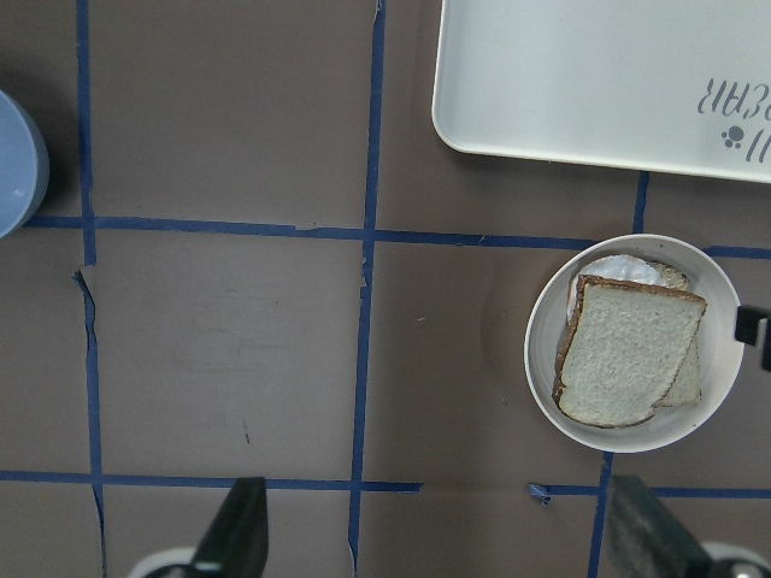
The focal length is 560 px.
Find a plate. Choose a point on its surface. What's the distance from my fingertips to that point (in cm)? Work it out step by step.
Where the fingertips would meet: pixel (432, 491), depth ≈ 16.0 cm
Plate: pixel (721, 354), depth ≈ 51.3 cm
Ahead = object depth - fingertip depth = 51.3 - 16.0 = 35.3 cm
Right of the fingertips ≈ 29.3 cm
Down from the fingertips ≈ 0.1 cm
Distance = √(ahead² + right² + down²) = √(35.3² + 29.3² + 0.1²) = 45.9 cm
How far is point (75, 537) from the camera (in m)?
0.53
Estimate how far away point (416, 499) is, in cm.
53.8
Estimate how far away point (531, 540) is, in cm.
55.2
